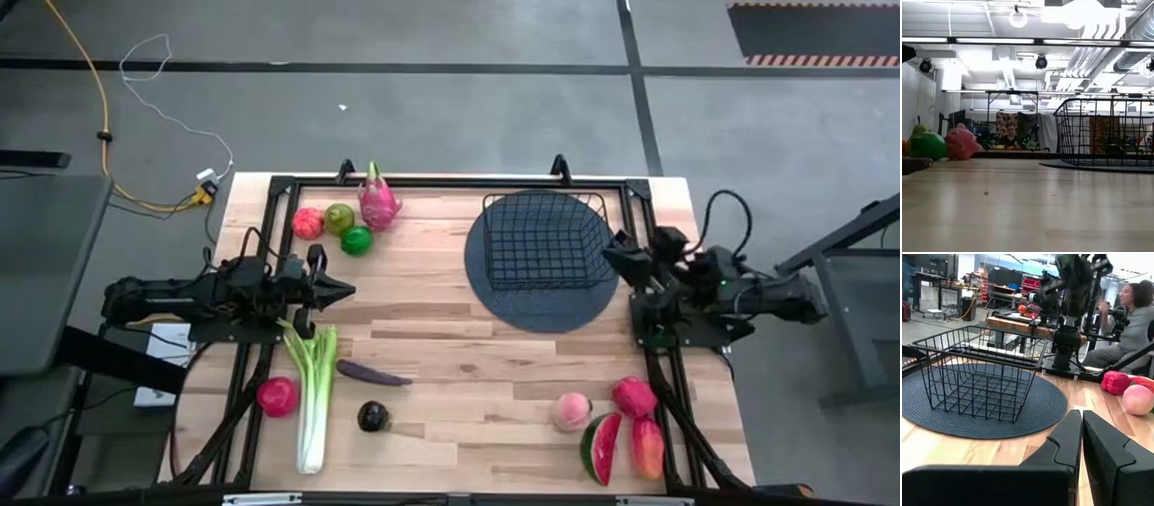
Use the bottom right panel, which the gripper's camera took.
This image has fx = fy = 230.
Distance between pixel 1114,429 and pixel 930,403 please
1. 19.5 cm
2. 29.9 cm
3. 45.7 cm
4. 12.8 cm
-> 3
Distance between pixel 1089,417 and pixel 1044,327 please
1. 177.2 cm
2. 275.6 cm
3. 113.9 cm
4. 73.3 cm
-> 1
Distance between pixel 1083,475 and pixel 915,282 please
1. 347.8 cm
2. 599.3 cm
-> 2
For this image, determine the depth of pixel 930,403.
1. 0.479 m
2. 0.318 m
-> 1
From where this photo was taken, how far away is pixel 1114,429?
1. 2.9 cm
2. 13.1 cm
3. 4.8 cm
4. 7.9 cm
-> 4
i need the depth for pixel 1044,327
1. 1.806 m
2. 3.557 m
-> 1
